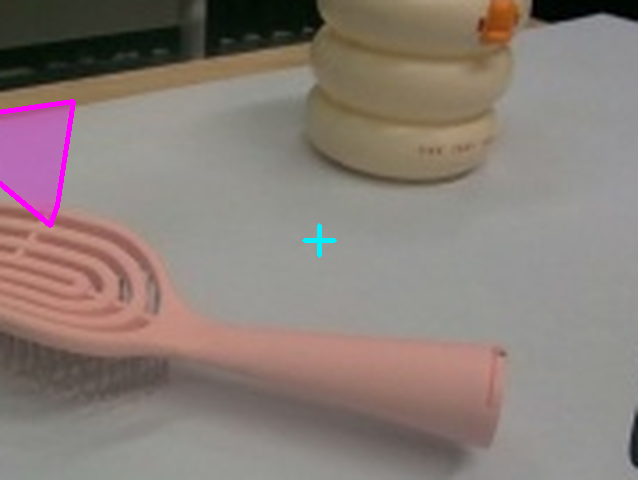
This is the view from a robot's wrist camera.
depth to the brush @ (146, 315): 10 inches
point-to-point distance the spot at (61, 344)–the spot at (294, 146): 9 inches
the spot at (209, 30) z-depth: 93 inches
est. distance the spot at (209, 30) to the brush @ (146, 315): 88 inches
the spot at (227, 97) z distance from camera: 19 inches
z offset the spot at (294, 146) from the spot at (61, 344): 9 inches
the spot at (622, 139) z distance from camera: 19 inches
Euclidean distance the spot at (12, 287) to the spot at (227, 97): 11 inches
